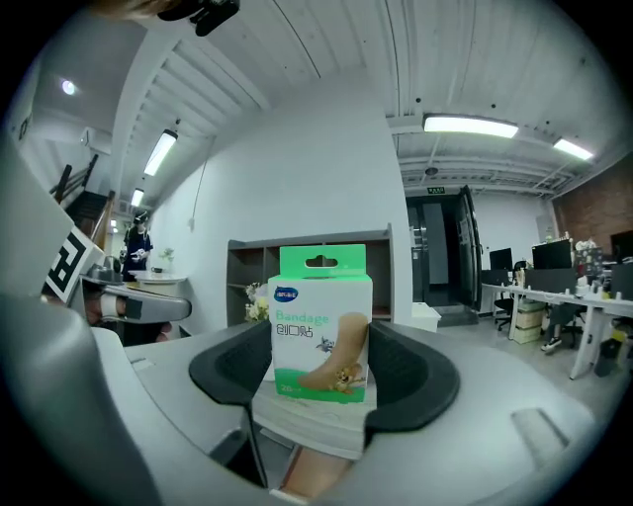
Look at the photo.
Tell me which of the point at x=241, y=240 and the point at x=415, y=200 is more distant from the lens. point at x=415, y=200
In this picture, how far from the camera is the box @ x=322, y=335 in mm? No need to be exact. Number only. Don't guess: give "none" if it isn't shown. 86
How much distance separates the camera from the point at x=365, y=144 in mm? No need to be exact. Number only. 687
